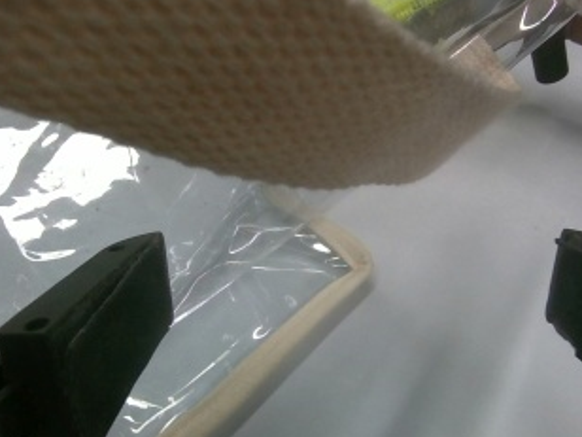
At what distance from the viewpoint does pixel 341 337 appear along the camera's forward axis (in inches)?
6.30

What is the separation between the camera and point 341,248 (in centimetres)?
18.6

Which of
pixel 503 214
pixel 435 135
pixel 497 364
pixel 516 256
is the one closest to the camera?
pixel 435 135

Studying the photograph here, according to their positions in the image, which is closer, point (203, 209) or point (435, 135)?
point (435, 135)

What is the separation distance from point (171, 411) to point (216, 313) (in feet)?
0.127

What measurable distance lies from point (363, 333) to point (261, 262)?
53mm

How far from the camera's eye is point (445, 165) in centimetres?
25.3

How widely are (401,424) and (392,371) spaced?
0.019 meters

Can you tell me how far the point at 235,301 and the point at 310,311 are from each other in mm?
31

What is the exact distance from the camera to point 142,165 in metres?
0.221

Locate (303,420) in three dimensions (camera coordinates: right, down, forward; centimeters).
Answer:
(0.4, 6.8, 13.6)

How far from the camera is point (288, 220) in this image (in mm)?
192

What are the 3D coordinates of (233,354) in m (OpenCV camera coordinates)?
(-0.021, 0.050, 0.150)

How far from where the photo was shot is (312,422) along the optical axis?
0.136 m

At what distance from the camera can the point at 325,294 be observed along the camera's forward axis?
164 millimetres

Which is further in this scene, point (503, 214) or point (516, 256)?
point (503, 214)

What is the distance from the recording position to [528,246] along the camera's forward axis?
207mm

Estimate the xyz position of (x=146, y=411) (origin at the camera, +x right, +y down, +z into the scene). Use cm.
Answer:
(-4.6, 6.2, 13.4)

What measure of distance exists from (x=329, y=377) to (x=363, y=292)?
42mm

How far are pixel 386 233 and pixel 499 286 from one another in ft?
0.192

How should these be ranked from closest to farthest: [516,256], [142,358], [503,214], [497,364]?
1. [142,358]
2. [497,364]
3. [516,256]
4. [503,214]

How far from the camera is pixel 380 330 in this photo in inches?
6.45

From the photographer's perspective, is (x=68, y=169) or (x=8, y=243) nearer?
(x=8, y=243)
